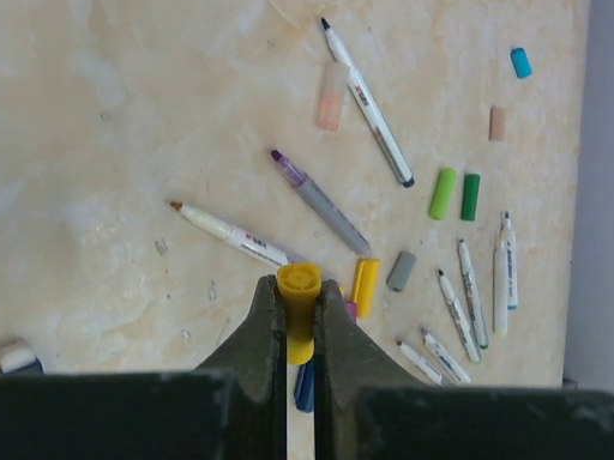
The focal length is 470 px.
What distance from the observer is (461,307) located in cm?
41.8

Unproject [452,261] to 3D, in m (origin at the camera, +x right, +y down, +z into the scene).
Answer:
(0.129, 0.028, 0.417)

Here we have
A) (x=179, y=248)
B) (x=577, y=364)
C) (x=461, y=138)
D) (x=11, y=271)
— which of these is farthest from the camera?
(x=577, y=364)

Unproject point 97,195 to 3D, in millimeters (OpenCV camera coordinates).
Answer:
(-87, -14, 194)

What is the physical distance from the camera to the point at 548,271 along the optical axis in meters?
0.61

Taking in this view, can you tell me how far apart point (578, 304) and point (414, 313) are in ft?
1.56

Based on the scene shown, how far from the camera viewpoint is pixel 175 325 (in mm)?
227

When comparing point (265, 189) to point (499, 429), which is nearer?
point (499, 429)

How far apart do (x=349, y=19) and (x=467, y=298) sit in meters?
0.28

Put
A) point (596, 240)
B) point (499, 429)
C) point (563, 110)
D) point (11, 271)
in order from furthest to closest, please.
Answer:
point (596, 240), point (563, 110), point (11, 271), point (499, 429)

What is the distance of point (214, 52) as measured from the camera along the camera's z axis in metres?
0.23

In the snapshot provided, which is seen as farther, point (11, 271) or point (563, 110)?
point (563, 110)

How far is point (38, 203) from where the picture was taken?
0.585 feet

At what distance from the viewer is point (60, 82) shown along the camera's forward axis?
17.9cm

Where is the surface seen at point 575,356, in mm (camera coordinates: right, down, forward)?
(422, 199, 736)

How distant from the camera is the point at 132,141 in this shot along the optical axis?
202 mm

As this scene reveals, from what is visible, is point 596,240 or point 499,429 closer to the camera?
point 499,429

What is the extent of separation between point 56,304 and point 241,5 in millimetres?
165

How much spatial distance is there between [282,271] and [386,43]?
242 mm

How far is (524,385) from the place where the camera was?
34mm

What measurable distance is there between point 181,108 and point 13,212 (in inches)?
3.32

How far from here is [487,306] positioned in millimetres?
479

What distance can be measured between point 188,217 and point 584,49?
0.62 meters
